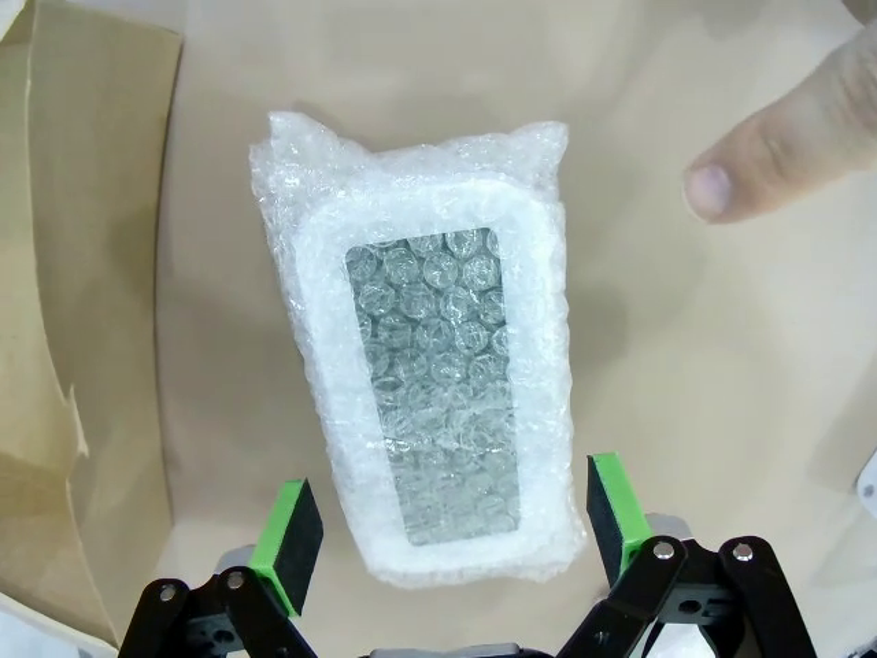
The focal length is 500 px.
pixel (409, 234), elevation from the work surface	5.7 cm
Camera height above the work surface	18.3 cm
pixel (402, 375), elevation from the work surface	5.7 cm
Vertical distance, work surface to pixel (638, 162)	0.0 cm
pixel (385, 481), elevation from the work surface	5.8 cm
